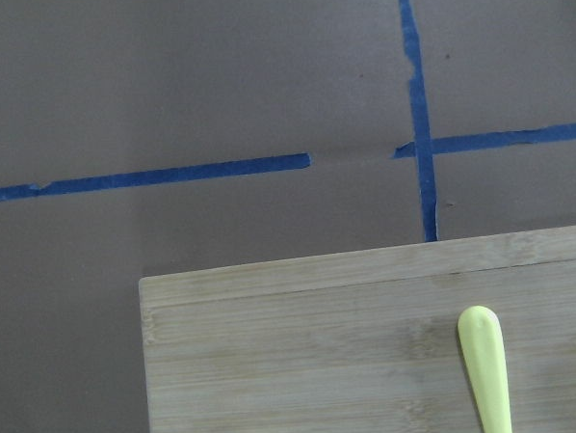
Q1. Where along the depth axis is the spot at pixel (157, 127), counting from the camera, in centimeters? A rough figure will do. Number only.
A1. 31

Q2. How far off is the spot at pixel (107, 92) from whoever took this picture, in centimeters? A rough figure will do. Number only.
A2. 32

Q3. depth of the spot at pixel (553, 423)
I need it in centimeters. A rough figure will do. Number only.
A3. 24

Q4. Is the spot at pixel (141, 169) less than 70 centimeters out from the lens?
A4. Yes.

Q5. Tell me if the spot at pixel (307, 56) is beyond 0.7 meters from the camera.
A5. No.

